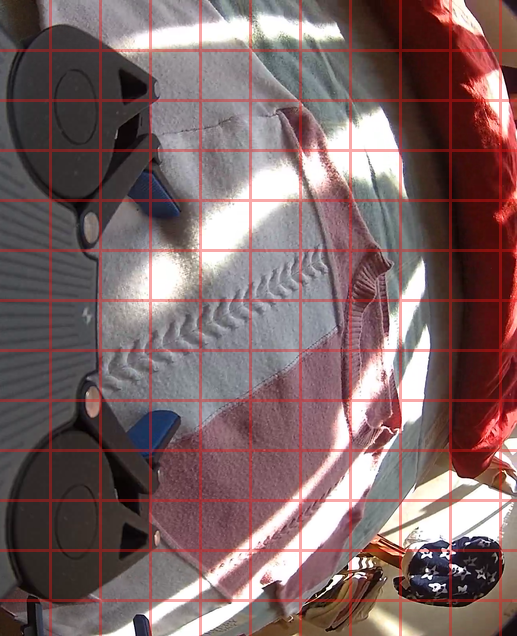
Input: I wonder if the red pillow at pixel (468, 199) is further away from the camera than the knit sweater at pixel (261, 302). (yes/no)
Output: Yes.
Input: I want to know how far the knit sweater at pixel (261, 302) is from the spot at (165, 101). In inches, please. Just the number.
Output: 5
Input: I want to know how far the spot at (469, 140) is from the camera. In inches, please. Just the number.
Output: 11
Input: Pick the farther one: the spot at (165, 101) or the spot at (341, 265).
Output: spot at (341, 265)
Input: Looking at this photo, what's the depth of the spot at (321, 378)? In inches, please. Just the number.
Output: 9
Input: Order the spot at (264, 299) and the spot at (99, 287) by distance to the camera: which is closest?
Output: spot at (99, 287)
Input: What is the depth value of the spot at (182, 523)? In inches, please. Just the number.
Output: 7
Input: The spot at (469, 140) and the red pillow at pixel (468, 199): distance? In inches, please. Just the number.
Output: 4
